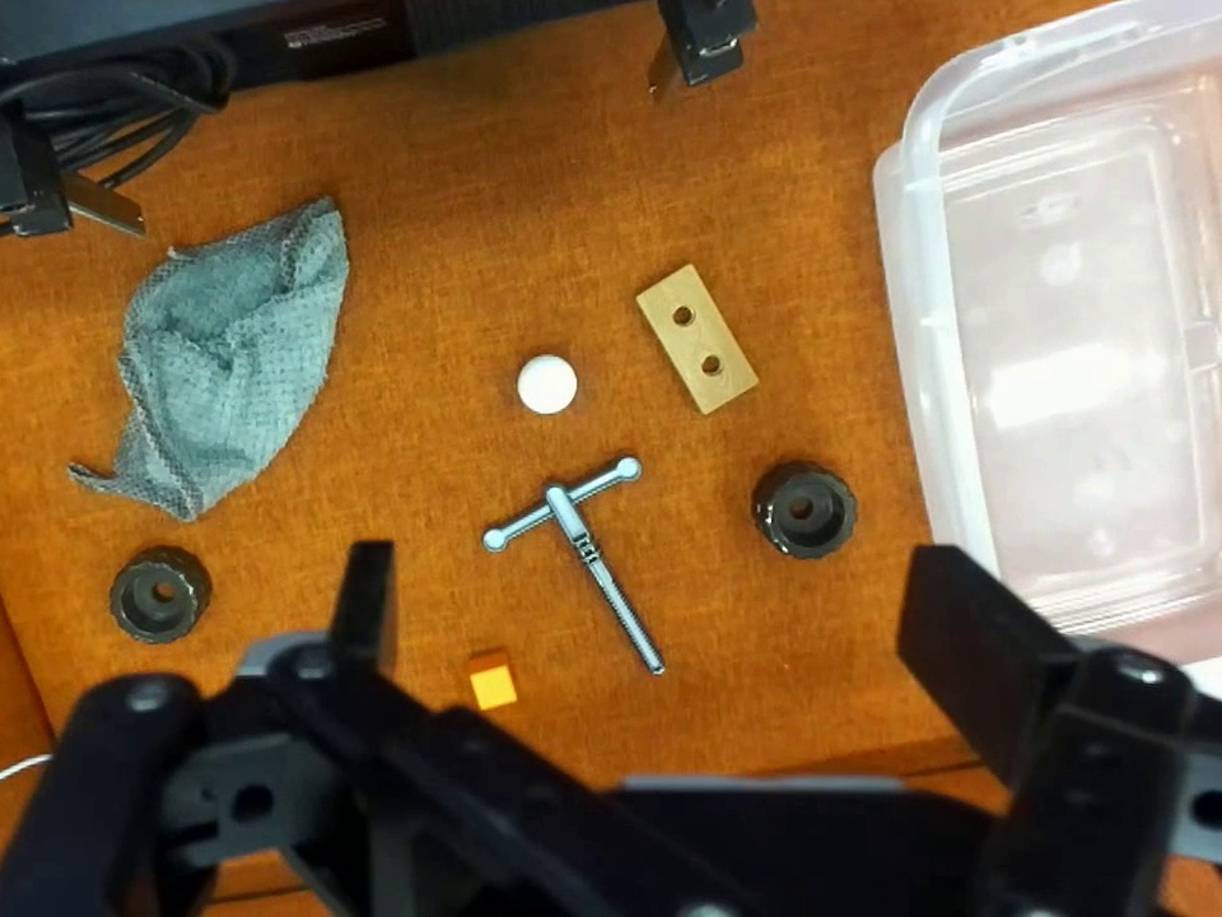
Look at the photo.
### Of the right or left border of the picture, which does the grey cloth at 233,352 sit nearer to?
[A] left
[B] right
A

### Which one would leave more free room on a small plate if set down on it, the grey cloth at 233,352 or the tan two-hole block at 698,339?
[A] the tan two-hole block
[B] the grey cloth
A

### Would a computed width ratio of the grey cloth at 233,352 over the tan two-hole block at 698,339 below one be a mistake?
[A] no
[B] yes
B

